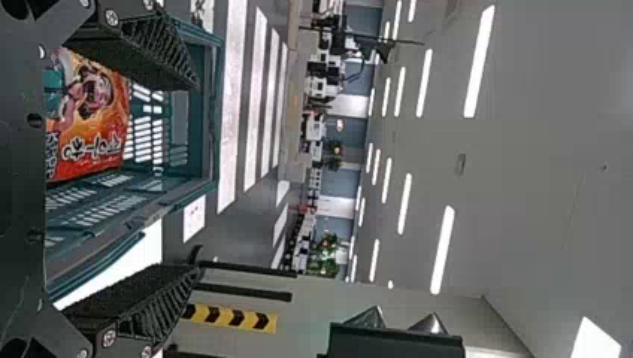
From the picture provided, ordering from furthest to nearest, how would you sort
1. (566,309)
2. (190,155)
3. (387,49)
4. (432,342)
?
(387,49) → (566,309) → (432,342) → (190,155)

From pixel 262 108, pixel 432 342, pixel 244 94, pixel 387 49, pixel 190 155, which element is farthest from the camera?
pixel 387 49

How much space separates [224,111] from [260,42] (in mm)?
1452

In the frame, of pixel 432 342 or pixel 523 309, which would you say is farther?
pixel 523 309

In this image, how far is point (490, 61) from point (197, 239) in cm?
360.7

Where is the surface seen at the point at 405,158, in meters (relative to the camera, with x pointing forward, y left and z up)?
(7.169, -1.961, 0.414)

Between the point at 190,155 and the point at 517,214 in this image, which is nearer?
the point at 190,155

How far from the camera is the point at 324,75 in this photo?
9.047 meters

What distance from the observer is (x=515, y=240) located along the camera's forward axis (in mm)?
2731

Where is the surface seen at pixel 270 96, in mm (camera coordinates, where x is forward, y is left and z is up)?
(5061, 714, 1274)

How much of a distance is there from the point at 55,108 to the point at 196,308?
2505 mm

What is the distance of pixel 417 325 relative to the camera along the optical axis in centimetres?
188.1

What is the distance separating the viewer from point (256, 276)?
314.4 cm

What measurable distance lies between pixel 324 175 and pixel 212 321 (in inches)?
395.56

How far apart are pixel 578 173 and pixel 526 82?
111.9 cm

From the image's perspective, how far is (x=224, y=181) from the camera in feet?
11.007

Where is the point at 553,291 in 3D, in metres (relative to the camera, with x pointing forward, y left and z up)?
(2.220, -1.637, -0.792)

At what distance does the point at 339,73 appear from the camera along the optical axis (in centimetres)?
951.8

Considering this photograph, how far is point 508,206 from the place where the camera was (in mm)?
2913

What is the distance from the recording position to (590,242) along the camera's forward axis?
6.439ft

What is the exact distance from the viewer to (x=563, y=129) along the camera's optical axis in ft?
7.614

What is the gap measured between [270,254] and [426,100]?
4.432m

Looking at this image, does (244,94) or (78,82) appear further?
(244,94)
